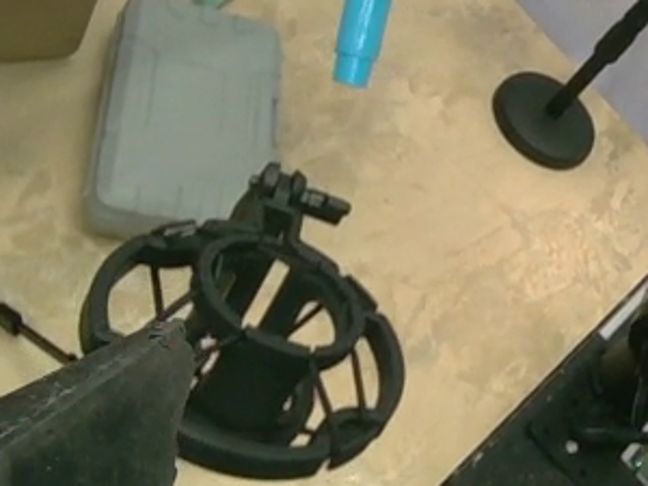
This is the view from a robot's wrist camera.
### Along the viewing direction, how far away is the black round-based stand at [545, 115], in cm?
87.3 centimeters

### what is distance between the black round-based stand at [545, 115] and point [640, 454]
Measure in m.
0.335 meters

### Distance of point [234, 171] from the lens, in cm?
67.0 centimeters

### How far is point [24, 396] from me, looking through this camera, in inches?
4.7 inches

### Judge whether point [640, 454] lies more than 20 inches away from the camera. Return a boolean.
True

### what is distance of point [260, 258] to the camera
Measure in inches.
11.5 inches

